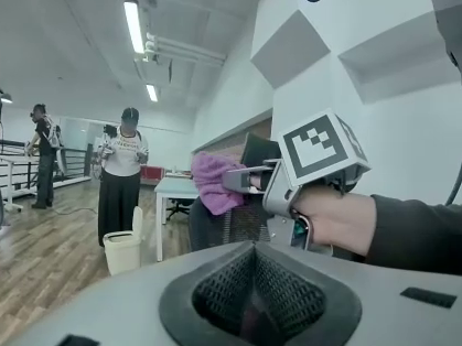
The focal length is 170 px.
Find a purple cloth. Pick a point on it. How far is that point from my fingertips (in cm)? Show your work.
Where the fingertips would meet: at (264, 237), depth ≈ 11.0 cm
Purple cloth: at (206, 166), depth ≈ 23.4 cm
Forward = object depth − fingertip depth = 23.4 − 11.0 = 12.4 cm
Right of the fingertips ≈ -7.4 cm
Down from the fingertips ≈ -4.5 cm
Straight-line distance = √(forward² + right² + down²) = √(12.4² + (-7.4)² + (-4.5)²) = 15.1 cm
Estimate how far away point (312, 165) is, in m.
0.15
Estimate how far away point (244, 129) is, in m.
1.71
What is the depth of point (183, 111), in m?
5.24
